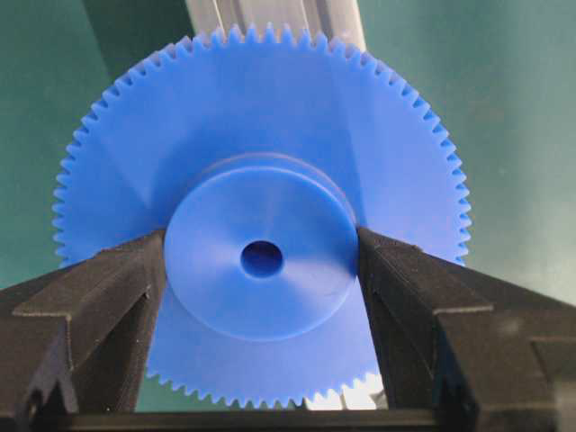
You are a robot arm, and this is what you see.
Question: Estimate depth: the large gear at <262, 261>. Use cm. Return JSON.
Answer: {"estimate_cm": 16.6}

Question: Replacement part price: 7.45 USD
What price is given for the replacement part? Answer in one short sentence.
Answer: The replacement part costs 7.45 USD.

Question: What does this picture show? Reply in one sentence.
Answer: A blue plastic gear with a raised round hub and a hole in its center sits between two dark gripper fingers, above a green surface.

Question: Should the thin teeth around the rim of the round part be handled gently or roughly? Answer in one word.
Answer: Gently

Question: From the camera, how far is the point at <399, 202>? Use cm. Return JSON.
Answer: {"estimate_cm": 17.2}

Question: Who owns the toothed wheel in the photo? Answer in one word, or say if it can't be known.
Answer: Unknown

